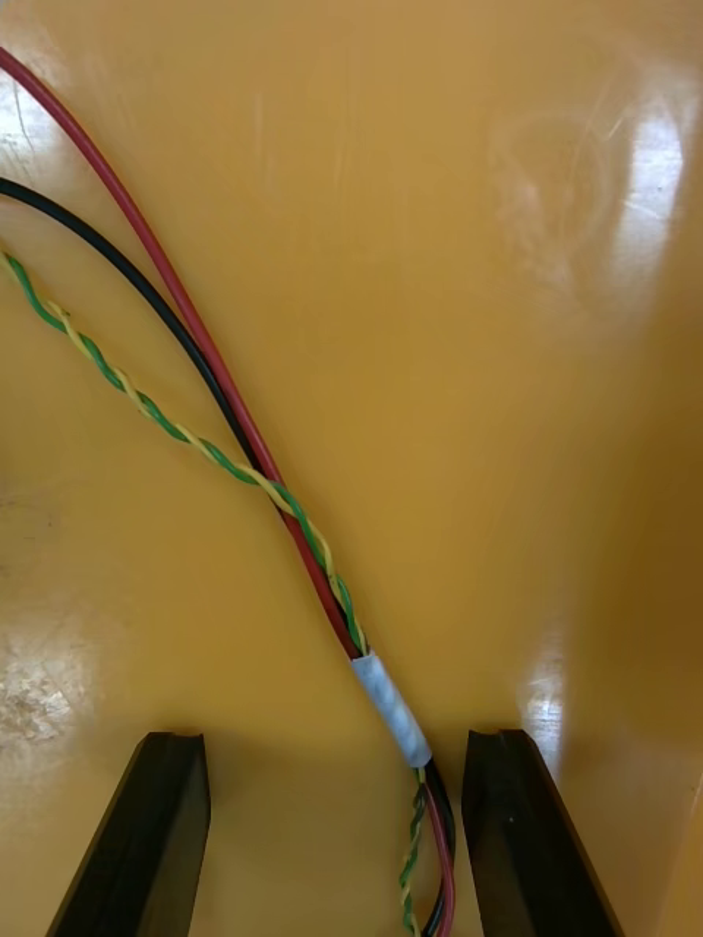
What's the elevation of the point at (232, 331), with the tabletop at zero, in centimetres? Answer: It's 0.0 centimeters up.
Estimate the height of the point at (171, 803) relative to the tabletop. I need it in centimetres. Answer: Its height is 1.6 centimeters.
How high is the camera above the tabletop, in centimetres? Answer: The camera is at 8.4 centimeters.
